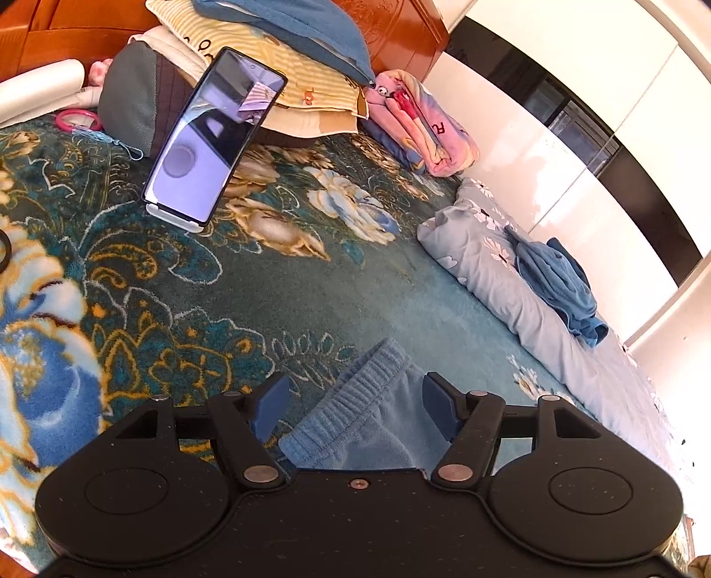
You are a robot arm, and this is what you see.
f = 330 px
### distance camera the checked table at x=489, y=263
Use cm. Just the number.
Not found

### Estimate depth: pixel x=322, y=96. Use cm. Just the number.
47.0

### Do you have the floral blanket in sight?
Yes

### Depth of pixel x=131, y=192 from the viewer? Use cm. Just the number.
25.7

